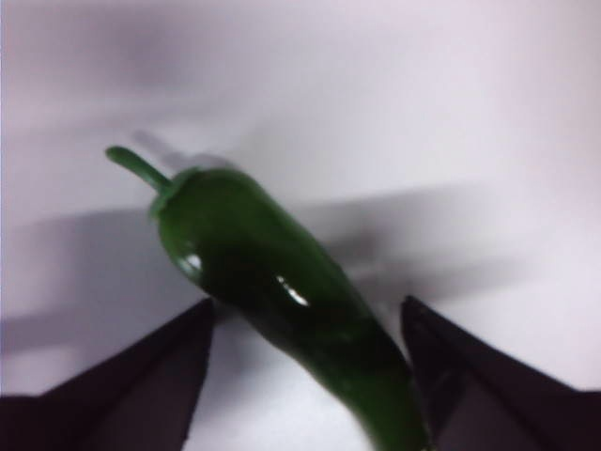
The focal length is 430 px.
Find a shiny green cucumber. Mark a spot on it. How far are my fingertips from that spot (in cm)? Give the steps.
Where the fingertips would meet: at (307, 312), depth ≈ 13.3 cm
Shiny green cucumber: at (273, 283), depth ≈ 11.8 cm
Forward = object depth - fingertip depth = 11.8 - 13.3 = -1.5 cm
Right of the fingertips ≈ -0.9 cm
Down from the fingertips ≈ -1.1 cm
Total distance = √(forward² + right² + down²) = √((-1.5)² + (-0.9)² + (-1.1)²) = 2.1 cm
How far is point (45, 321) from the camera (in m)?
0.14
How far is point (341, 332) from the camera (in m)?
0.12
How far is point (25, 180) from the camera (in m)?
0.14
